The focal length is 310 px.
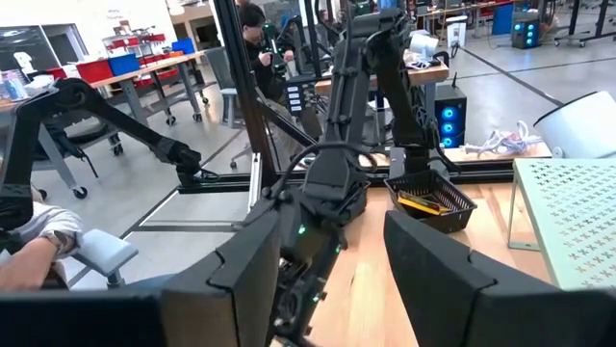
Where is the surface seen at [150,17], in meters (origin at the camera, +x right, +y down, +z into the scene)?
(-2.247, -2.226, 4.470)

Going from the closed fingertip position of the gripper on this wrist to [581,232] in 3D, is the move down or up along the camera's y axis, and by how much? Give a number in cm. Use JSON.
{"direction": "down", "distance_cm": 3.8}

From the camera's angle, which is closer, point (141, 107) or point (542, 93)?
point (542, 93)

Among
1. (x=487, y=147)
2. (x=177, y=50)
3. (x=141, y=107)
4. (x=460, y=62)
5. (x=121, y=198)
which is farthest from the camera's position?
(x=460, y=62)

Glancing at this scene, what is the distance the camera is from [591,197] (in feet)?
1.102

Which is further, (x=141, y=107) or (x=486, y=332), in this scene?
(x=141, y=107)

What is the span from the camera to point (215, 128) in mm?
4283

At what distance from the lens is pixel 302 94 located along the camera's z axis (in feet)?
6.804

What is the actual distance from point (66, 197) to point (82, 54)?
76.27 inches

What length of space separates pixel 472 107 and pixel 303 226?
142.95 inches

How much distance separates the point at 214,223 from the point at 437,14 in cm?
496.5

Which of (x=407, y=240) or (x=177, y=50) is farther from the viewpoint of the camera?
(x=177, y=50)

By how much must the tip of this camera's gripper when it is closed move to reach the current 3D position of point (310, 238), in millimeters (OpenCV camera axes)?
(-7, 48, 209)

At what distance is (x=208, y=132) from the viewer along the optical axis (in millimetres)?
4195

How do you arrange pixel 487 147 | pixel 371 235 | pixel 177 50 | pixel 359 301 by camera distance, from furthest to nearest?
1. pixel 177 50
2. pixel 487 147
3. pixel 371 235
4. pixel 359 301

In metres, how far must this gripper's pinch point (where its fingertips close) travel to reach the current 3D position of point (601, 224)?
0.333

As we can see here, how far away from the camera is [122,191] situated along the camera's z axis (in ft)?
10.192

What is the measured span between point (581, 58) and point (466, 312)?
5.891 meters

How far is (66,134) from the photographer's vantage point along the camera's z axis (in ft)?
11.191

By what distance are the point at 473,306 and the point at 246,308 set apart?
0.045 meters

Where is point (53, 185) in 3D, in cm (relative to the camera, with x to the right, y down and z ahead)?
(-291.6, 14.7, 357.0)

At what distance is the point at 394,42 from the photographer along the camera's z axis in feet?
1.425

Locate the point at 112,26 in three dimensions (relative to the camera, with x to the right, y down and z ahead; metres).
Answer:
(-2.614, -1.961, 4.167)

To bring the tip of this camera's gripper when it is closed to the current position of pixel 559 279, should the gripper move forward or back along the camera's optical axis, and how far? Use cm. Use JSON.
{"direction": "forward", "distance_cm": 14.3}

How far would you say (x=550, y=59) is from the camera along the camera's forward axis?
14.861 feet

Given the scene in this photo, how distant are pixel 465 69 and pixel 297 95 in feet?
13.024

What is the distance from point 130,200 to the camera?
2.868m
